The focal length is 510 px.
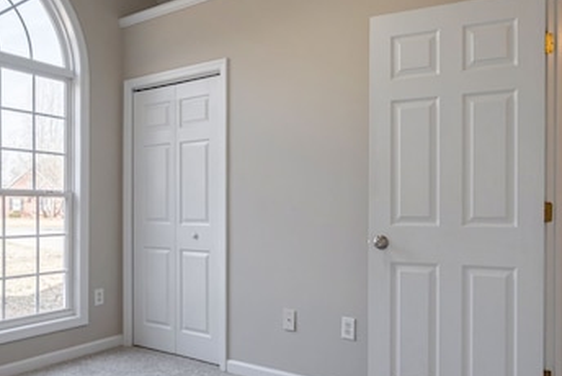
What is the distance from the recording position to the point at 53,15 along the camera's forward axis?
11.7 feet

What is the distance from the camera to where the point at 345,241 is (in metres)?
2.84

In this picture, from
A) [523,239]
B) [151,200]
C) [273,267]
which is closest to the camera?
[523,239]

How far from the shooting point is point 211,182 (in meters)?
3.50

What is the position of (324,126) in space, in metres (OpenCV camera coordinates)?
(0.25, -0.35, 2.94)

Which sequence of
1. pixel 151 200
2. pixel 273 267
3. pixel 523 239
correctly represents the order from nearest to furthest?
pixel 523 239 < pixel 273 267 < pixel 151 200

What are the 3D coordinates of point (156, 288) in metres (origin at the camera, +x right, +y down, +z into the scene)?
(-0.95, 0.76, 3.78)

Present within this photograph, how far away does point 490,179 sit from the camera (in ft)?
7.42

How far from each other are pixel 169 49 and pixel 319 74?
132 cm

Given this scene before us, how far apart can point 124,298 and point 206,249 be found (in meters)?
0.91

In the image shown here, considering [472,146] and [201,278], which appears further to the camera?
[201,278]

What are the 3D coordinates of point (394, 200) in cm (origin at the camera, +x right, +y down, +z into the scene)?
(55, 6, 247)

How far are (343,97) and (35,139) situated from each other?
2.14 meters

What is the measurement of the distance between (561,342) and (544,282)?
0.97 ft

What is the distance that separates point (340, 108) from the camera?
2.88 meters

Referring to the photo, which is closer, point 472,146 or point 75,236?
point 472,146

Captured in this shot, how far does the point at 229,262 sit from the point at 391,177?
4.36 ft

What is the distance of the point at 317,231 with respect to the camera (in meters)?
2.95

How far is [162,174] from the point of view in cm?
376

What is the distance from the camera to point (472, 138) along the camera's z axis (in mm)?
2299

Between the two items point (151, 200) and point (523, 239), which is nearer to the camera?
point (523, 239)

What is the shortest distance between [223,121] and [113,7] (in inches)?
55.4

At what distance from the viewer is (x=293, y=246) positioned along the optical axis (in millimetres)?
3043
